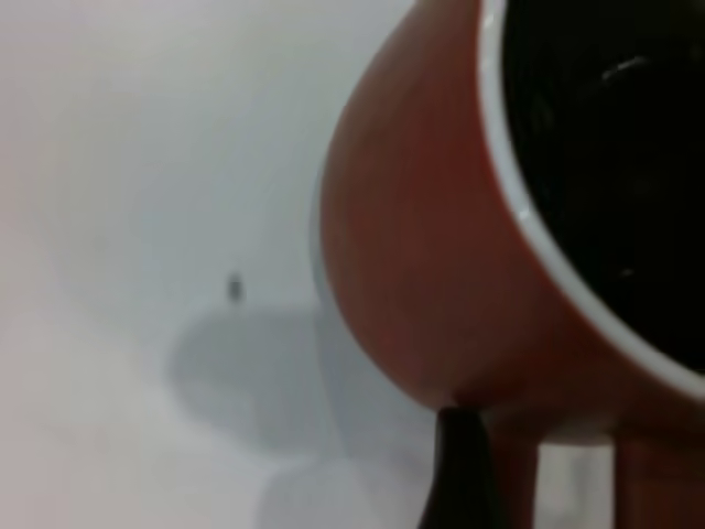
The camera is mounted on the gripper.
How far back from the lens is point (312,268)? 173 mm or so.
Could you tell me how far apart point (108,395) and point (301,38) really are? 104 mm or so.
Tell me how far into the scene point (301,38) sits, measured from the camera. I'd estimate 180 mm.
